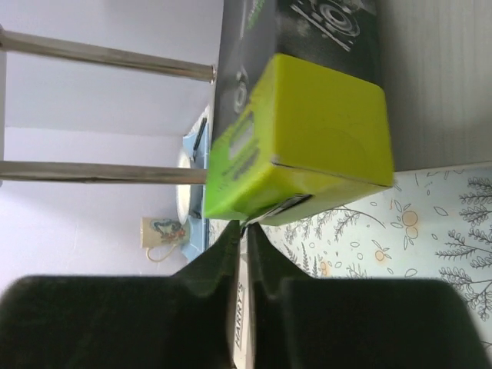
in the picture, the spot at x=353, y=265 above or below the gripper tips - below
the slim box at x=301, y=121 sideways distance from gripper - 19 mm right
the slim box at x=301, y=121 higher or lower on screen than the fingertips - higher
